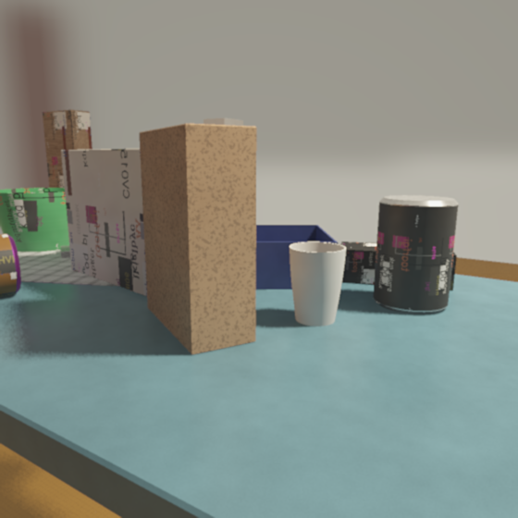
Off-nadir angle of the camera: 77°
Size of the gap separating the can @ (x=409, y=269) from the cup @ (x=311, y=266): 5.3 cm
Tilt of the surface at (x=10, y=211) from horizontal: 83°
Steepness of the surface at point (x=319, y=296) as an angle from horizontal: 83°
